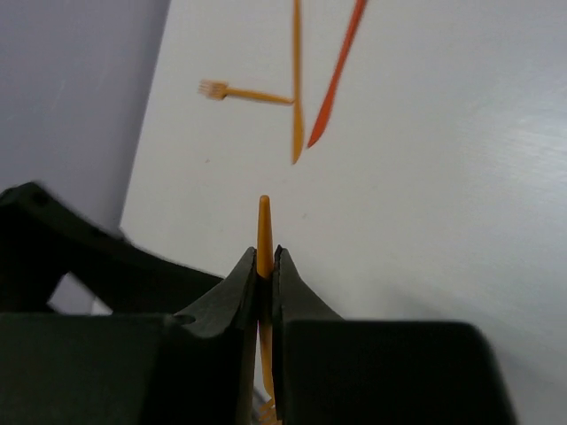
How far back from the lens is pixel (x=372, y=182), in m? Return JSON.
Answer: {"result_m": 0.30}
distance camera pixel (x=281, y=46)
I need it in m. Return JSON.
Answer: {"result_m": 0.39}
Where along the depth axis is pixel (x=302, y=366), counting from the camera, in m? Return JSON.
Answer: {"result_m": 0.03}
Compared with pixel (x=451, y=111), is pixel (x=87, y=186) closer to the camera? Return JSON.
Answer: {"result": false}
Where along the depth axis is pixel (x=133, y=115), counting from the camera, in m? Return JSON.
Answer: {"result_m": 0.68}
